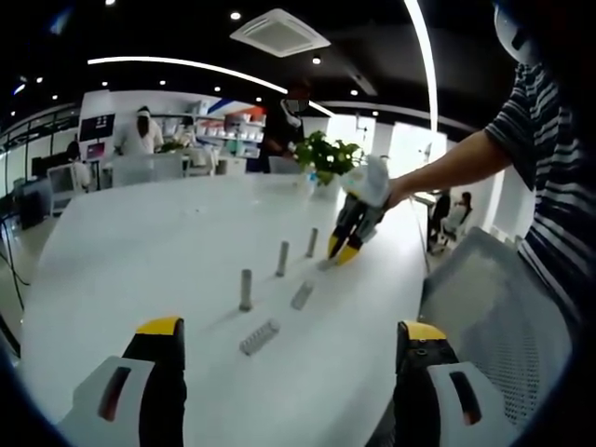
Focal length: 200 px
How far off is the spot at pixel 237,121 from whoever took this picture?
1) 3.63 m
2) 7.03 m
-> 1)
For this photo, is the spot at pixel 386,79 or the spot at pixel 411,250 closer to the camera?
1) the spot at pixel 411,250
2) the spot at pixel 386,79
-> 1)
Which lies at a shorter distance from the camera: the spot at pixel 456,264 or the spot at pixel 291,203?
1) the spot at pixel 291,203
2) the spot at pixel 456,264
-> 2)
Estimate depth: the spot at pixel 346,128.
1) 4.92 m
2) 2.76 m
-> 1)
